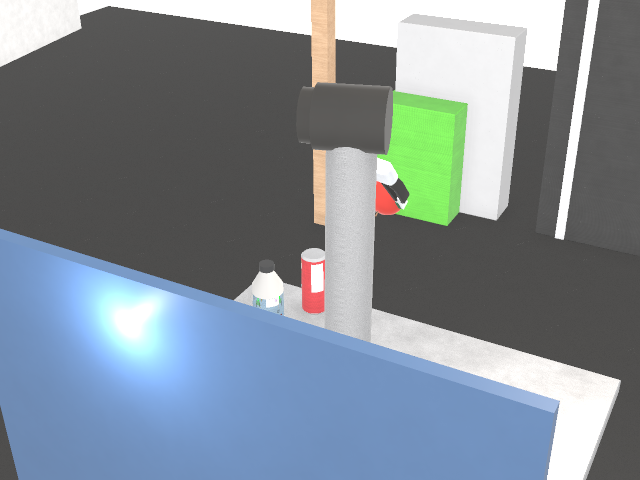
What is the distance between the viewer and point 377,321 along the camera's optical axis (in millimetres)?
1756

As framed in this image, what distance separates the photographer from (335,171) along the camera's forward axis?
1090 mm

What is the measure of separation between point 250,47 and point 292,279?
128.39 inches

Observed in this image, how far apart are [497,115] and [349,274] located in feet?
8.911

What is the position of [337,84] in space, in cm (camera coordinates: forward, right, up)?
(107.3, 2.2, 19.5)

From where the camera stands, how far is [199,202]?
4.121 m

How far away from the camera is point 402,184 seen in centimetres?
144.6

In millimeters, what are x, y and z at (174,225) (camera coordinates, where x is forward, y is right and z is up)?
(3920, -667, 66)

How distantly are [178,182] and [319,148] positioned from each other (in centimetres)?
331.6

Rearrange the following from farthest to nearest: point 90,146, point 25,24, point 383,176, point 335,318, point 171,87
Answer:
point 25,24, point 171,87, point 90,146, point 383,176, point 335,318

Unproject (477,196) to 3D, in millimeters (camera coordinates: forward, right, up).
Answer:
(3918, 721, 199)

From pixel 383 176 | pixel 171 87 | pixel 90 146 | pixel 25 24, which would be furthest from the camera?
pixel 25 24

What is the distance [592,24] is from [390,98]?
2.513m

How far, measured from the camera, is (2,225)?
3.935 metres

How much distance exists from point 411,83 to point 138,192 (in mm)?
1441

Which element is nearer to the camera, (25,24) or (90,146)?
(90,146)

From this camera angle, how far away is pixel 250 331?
958 millimetres

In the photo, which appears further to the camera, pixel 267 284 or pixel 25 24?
pixel 25 24

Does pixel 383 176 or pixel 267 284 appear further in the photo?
pixel 267 284

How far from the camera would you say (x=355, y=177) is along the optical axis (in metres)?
1.086

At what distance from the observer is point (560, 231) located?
3.751m

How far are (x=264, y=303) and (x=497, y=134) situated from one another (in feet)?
7.619

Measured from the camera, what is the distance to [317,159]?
3756mm
